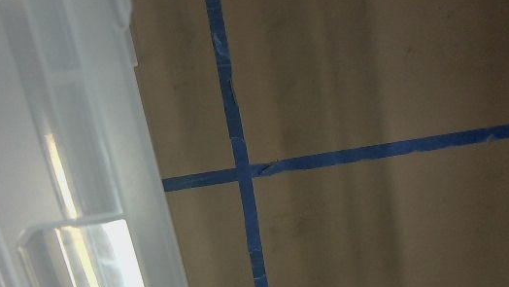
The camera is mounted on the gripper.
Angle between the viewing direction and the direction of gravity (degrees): 11°
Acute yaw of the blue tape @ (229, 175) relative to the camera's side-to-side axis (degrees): 9°
